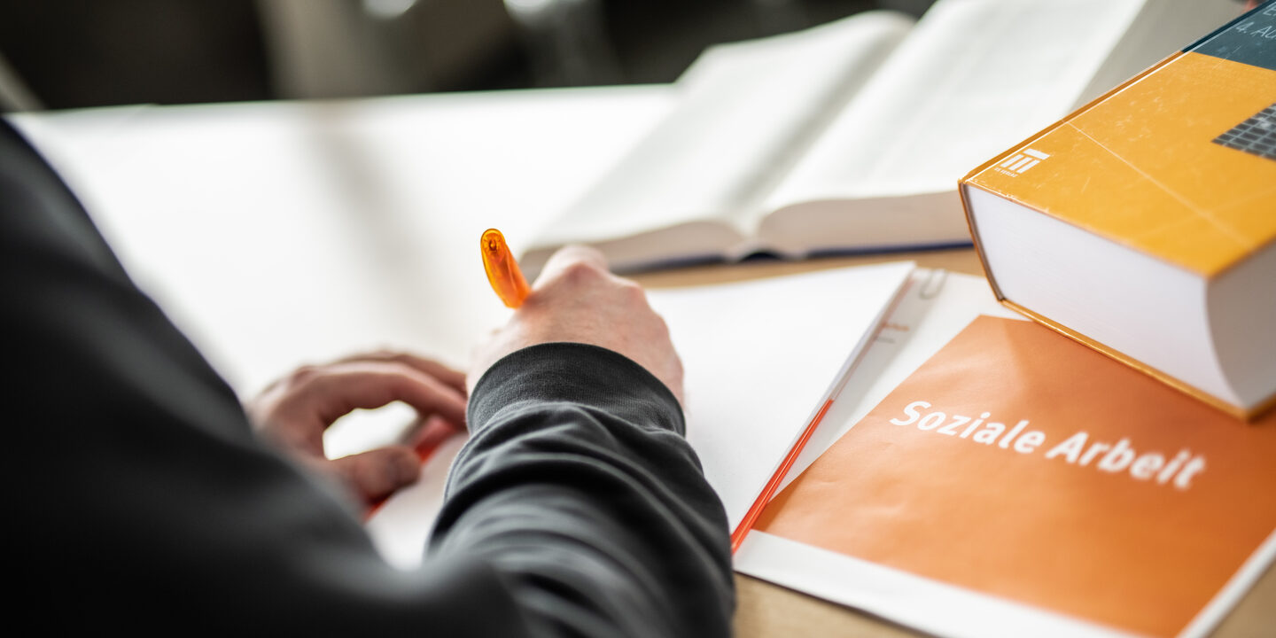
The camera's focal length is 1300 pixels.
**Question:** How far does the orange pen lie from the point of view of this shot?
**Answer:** 63.5 centimeters

